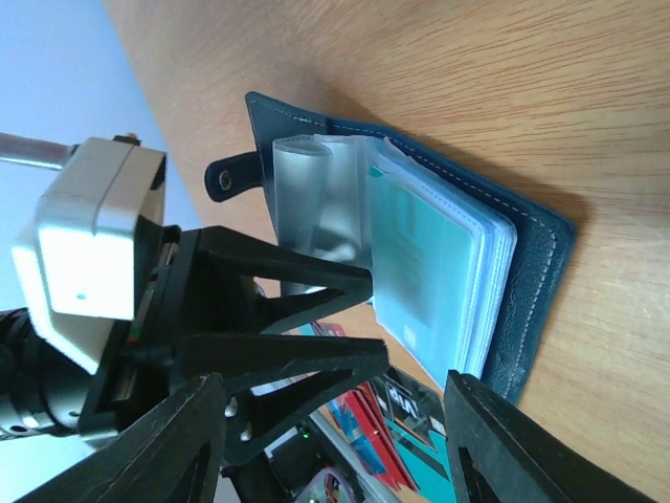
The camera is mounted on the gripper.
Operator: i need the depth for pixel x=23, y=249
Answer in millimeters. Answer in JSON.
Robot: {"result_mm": 102}
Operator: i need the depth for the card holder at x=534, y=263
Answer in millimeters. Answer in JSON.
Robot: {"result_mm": 115}
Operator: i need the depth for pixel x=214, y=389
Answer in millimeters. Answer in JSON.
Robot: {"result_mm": 90}
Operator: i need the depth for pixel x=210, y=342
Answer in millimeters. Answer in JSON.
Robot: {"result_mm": 143}
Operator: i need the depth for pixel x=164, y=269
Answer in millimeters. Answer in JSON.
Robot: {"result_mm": 172}
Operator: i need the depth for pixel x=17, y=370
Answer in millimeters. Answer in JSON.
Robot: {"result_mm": 156}
